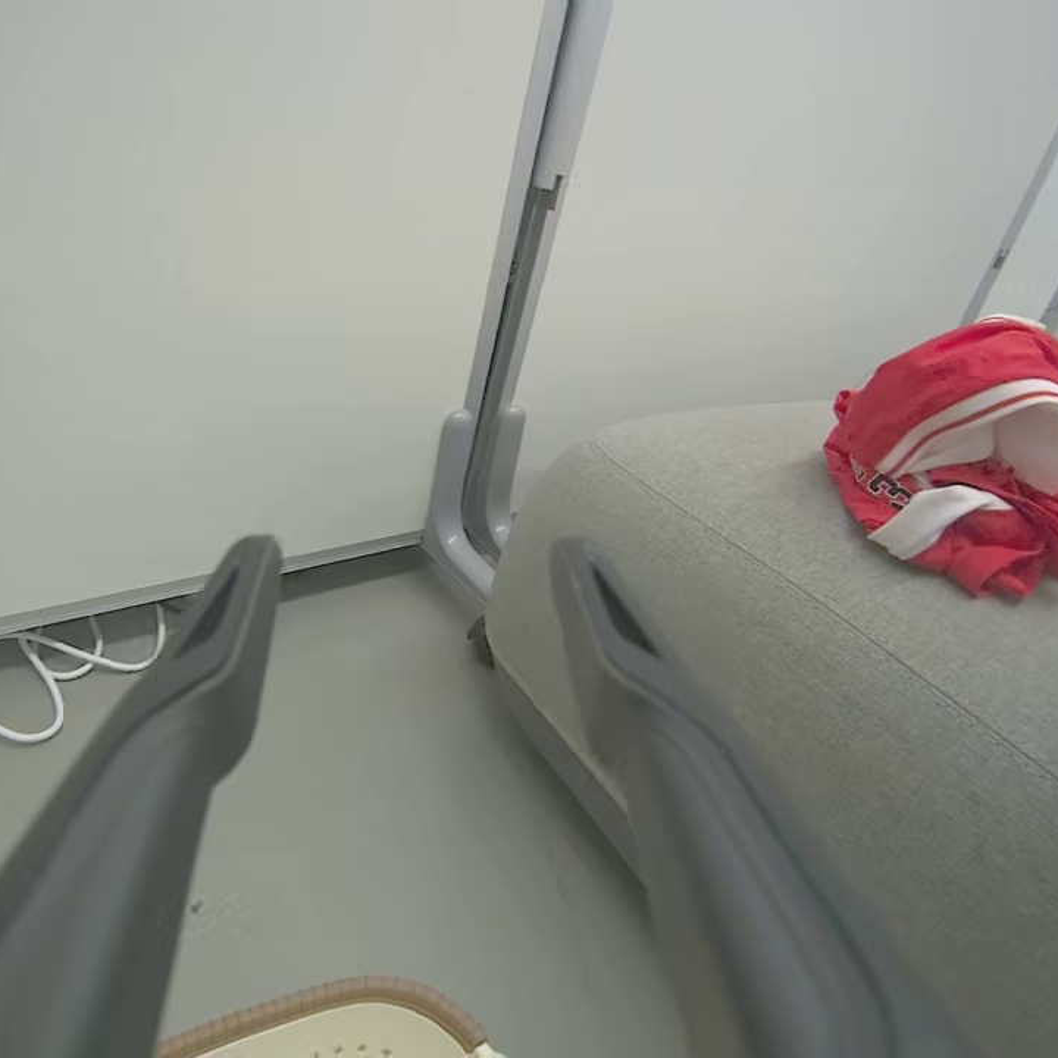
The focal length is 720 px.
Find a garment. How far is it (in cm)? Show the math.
Location: (964, 445)
Endpoints: (948, 332), (995, 590)
Size in the image = sqrt((995 - 948)^2 + (590 - 332)^2) = 262 px
Physical size ≈ 15.3 cm
Distance from the camera = focal length * physical size / size in the image = 720 * 15.3 / 262 = 42.0 cm
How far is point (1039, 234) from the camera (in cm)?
119.3
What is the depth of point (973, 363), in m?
0.40
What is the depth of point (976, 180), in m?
1.11
